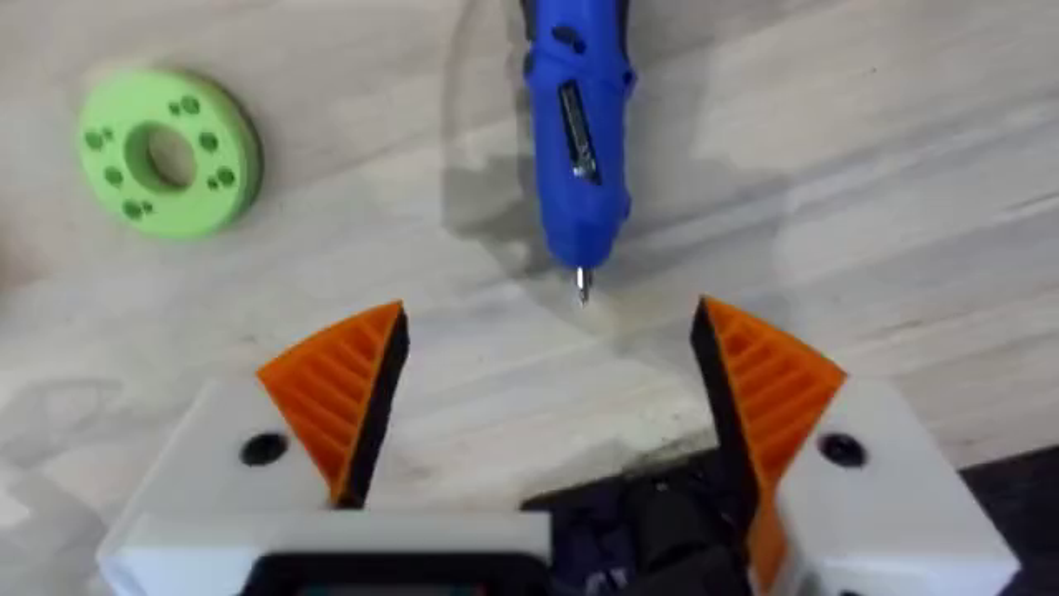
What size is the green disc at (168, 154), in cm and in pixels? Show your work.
True size ≈ 9.1 cm
Opposite edges: (80, 154), (258, 154)
Size in pixels = 258 − 80 = 178 px
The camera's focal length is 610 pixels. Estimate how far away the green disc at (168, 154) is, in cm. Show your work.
Depth = focal length × true size ÷ size in pixels = 610 × 9.1 ÷ 178 = 31.2 cm
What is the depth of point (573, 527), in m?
0.414
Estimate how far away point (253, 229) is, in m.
0.357
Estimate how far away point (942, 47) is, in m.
0.322
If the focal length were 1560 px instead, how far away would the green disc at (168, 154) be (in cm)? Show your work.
Depth = focal length × true size ÷ size in pixels = 1560 × 9.1 ÷ 178 = 79.8 cm
